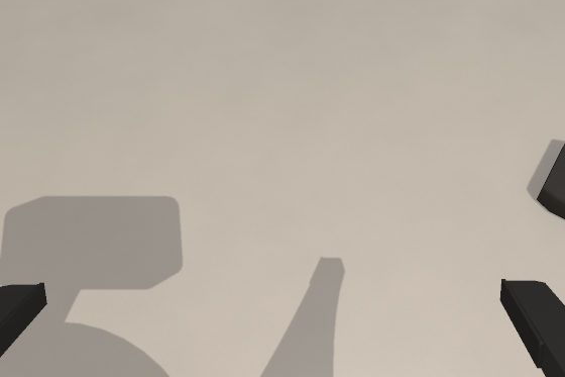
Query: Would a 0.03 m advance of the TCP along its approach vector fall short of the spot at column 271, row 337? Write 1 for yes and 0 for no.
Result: 1
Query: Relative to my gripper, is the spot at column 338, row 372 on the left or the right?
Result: right
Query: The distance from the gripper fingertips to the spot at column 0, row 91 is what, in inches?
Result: 8.3 in
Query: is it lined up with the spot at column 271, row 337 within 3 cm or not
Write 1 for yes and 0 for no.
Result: 0
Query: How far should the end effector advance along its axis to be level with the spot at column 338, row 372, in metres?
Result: 0.068 m
